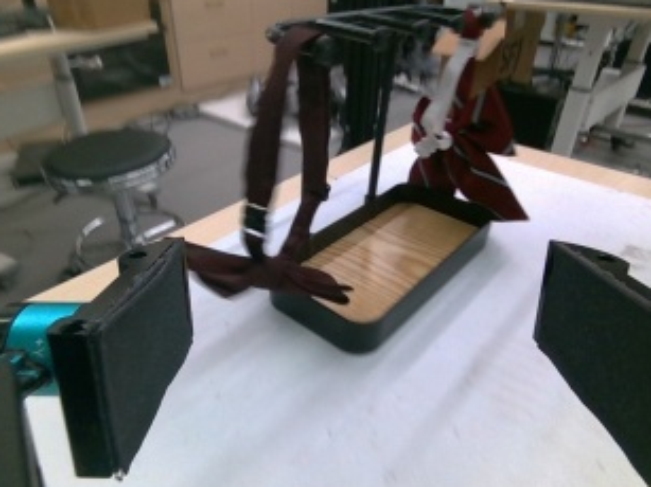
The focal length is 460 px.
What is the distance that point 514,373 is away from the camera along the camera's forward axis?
11.64 inches

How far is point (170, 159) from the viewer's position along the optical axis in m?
1.180

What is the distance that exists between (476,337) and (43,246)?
159.7 centimetres

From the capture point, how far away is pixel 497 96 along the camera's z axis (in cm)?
35.3

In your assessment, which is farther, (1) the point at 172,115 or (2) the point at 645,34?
(1) the point at 172,115

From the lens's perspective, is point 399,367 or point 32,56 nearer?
point 399,367

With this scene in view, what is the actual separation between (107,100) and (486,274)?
251.2 cm

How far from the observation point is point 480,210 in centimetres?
41.6

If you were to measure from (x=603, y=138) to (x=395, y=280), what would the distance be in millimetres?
2515

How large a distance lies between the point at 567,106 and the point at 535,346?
1.812 m

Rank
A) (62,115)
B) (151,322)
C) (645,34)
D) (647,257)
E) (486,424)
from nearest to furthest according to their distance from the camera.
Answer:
(151,322) → (486,424) → (647,257) → (62,115) → (645,34)

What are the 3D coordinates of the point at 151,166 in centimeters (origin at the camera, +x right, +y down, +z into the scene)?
(-42.3, -18.9, 111.2)

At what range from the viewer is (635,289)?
7.5 centimetres

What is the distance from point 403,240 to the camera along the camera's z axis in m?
0.406

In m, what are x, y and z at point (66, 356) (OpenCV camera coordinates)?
(-0.036, 0.016, 0.063)

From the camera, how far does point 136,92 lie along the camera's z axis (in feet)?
8.182

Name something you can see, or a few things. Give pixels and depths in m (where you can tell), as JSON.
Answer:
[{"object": "dark maroon bow tie", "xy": [278, 267]}, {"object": "black rack", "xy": [378, 32], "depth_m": 0.272}, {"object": "striped bow tie", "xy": [467, 164]}]

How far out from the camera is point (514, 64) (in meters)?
2.179
